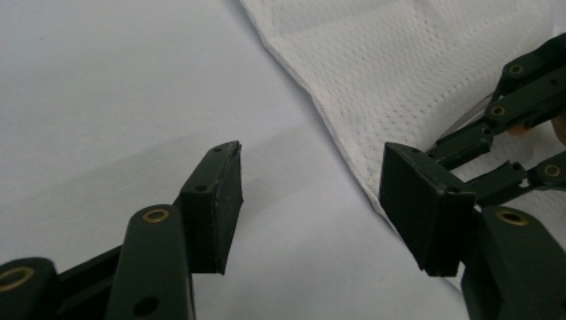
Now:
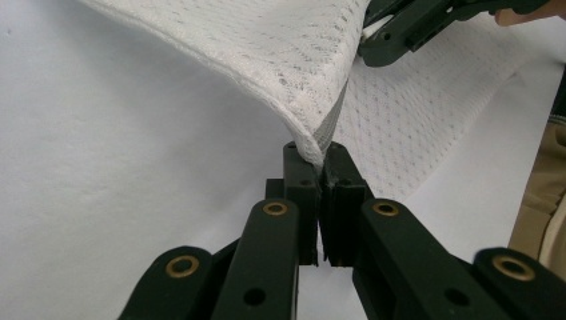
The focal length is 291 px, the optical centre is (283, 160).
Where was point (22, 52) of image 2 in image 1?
[211, 70]
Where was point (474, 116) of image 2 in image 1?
hidden
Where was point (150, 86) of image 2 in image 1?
[290, 107]
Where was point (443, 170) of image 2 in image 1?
hidden
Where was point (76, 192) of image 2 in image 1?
hidden
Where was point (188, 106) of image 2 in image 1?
[316, 127]
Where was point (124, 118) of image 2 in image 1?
[270, 128]
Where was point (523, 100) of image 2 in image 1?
out of view
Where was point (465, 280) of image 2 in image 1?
on the gripper
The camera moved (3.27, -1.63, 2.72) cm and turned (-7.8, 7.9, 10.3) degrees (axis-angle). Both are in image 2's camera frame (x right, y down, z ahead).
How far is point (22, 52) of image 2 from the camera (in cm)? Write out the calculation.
Same point in image 1: (211, 70)
Lens distortion: small
Corrected for the turn = (211, 70) rotated by (7.8, -7.9, -10.3) degrees = (141, 39)
Parallax in x = 141 - 22 = 119 px
Pixels from centre = 141 - 283 = -142 px
Depth = (focal length * move right - pixels from centre * move ahead) / parallax = (291 * 3.27 - (-142) * 2.72) / 119 = (951.57 - (-386.24)) / 119 = 1337.81 / 119 = 11.2 cm
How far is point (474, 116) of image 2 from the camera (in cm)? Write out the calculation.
Same point in image 1: hidden, so can't triangulate
Depth: about 19.9 cm
